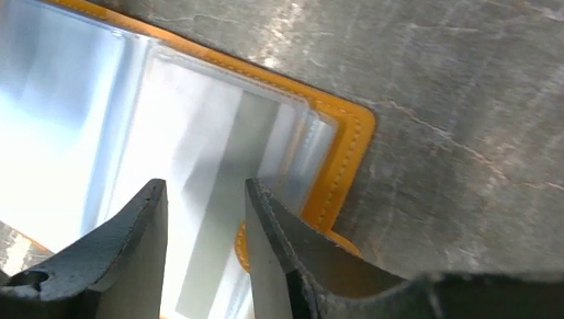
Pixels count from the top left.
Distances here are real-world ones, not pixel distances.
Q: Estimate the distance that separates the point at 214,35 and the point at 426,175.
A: approximately 80 mm
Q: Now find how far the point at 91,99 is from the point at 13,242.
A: approximately 89 mm
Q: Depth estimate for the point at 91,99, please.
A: approximately 166 mm
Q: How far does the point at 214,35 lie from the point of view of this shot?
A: approximately 157 mm
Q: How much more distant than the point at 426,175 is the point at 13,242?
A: approximately 57 mm
